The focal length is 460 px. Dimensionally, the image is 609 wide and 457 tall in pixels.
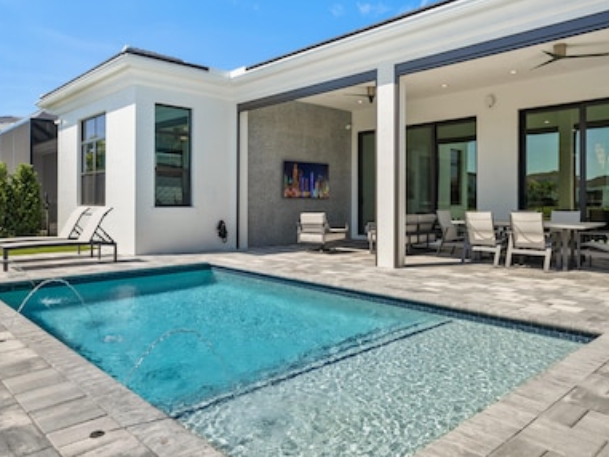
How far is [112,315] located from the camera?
5695 millimetres

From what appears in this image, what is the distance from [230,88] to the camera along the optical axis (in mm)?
11384

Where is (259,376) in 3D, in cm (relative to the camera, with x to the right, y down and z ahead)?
(-37, 118, 380)

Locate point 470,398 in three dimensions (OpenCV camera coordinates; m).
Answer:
(1.14, 1.17, 3.35)

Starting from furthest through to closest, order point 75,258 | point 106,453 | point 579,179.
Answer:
point 579,179
point 75,258
point 106,453

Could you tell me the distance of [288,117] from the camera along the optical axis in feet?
41.6

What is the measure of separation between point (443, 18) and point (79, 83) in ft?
28.7

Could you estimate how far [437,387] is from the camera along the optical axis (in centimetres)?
356

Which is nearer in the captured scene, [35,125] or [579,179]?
[579,179]

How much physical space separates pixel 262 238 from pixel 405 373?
8.80 metres

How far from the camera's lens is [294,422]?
2985 mm

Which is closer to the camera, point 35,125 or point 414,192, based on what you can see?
point 414,192

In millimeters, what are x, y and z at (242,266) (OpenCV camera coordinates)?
(-1182, 682, 8655)

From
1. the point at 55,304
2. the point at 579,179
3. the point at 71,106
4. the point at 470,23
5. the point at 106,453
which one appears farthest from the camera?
the point at 71,106

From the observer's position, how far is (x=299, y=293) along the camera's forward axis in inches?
274

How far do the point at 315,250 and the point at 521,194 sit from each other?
5.09 meters

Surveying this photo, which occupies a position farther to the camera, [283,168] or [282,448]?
[283,168]

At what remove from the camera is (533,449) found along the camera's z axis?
7.50ft

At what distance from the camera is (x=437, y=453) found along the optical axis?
2252mm

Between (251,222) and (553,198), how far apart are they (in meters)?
7.26

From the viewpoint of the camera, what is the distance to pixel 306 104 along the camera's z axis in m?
13.1

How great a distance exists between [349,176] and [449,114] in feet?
12.0

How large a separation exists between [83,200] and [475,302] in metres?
10.6
